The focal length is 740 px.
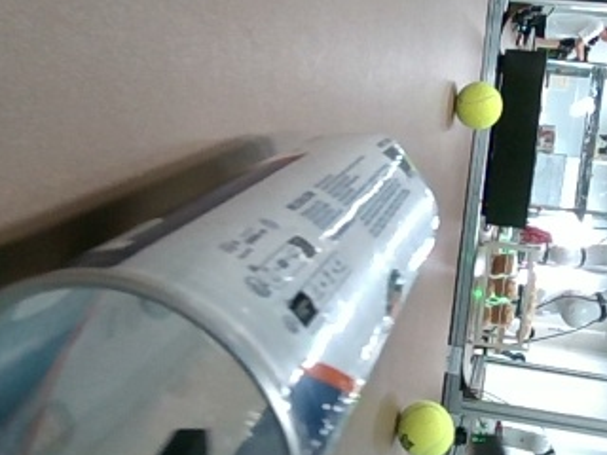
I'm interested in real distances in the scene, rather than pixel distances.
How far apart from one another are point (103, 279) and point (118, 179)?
71 millimetres

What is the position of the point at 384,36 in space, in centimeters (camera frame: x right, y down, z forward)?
(5.8, -13.5, 51.5)

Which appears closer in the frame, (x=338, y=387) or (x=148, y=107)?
(x=338, y=387)

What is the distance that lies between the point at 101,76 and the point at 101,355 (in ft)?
0.232

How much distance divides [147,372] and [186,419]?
1.9 cm

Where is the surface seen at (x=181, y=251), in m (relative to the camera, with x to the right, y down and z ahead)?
(-0.025, 0.005, 0.155)

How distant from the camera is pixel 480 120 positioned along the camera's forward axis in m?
1.033

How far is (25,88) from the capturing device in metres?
0.166

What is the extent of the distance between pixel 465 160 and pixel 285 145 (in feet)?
3.389

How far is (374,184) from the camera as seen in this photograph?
0.245 metres

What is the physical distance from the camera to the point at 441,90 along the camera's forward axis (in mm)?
866

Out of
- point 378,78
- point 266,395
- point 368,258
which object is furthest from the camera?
point 378,78

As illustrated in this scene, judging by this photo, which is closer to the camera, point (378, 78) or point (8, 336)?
point (8, 336)

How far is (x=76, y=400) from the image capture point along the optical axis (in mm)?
186

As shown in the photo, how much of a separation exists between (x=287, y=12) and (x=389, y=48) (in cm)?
23.9

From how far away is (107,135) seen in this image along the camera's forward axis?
0.653 feet

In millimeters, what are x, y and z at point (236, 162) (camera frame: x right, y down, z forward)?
(-25, -25, 287)

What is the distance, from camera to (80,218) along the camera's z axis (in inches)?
7.60

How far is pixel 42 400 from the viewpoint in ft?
0.575

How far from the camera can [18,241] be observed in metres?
0.171

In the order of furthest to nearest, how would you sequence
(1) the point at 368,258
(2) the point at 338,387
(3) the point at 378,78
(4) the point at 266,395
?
1. (3) the point at 378,78
2. (1) the point at 368,258
3. (2) the point at 338,387
4. (4) the point at 266,395
